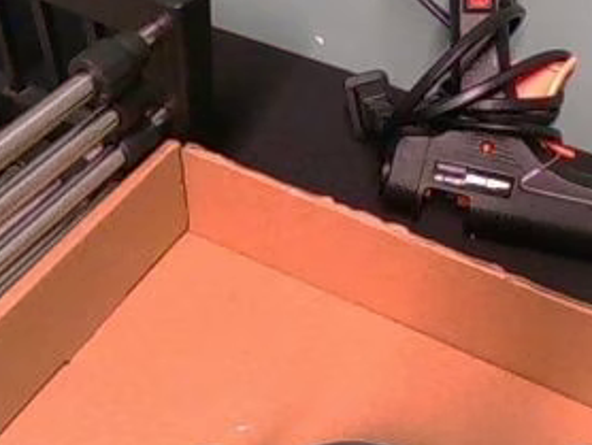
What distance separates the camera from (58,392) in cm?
25.6

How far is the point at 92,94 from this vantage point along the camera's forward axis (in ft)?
0.794

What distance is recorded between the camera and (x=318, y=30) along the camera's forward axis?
0.372m

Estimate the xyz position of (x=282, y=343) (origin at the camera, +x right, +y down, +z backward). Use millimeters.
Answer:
(-4, 39, -269)

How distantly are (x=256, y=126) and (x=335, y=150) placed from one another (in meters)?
0.035

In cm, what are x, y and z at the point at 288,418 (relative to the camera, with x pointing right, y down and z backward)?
(-0.2, 5.8, -25.0)

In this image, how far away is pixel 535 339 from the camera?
24.7 cm

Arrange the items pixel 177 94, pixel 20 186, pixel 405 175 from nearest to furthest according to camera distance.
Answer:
1. pixel 20 186
2. pixel 177 94
3. pixel 405 175

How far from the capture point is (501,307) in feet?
0.809

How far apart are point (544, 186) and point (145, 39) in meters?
0.140

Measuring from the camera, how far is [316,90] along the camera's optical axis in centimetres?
36.8

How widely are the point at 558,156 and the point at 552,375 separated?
0.264ft

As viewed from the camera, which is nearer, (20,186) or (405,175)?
(20,186)

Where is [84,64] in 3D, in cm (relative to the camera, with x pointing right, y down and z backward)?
(-5.9, -4.4, -23.9)

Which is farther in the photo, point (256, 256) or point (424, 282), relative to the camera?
point (256, 256)

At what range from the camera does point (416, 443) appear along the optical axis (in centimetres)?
24.4

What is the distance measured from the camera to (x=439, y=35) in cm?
34.0

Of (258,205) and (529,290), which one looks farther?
(258,205)

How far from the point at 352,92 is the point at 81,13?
4.21 inches

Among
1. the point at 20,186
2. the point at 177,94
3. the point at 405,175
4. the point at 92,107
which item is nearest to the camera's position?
the point at 20,186

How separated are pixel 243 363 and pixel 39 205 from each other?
0.252ft

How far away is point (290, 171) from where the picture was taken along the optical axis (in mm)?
330

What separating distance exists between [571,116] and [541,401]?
129 mm
